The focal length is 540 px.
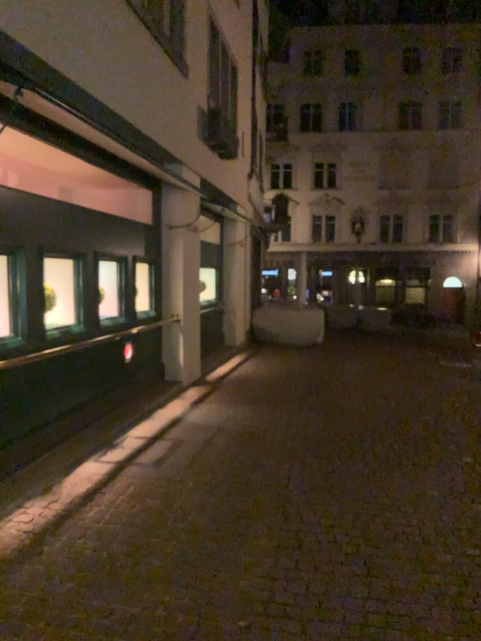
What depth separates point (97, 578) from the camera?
9.14 feet

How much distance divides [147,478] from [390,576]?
1919mm

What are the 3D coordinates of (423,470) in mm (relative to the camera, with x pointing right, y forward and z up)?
(1533, 4496, -1312)

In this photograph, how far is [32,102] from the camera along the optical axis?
352 cm

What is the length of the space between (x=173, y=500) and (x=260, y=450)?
1271 mm

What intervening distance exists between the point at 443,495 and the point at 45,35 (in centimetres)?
441

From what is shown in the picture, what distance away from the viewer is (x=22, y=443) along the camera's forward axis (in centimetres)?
418

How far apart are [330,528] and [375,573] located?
1.73ft

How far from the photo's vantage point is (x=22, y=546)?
10.0 ft

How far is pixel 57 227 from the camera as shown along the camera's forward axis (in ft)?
15.3

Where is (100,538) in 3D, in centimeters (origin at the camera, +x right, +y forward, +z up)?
(-82, 318, -133)

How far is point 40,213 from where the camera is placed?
4.36m

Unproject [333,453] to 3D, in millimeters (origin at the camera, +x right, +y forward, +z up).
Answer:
(841, 4840, -1255)

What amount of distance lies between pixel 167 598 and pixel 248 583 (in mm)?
429

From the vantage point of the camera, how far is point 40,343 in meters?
4.45

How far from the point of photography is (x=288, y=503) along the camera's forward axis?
12.4 ft

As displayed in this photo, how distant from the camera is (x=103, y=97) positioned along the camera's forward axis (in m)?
4.65

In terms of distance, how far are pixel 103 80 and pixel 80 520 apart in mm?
3549
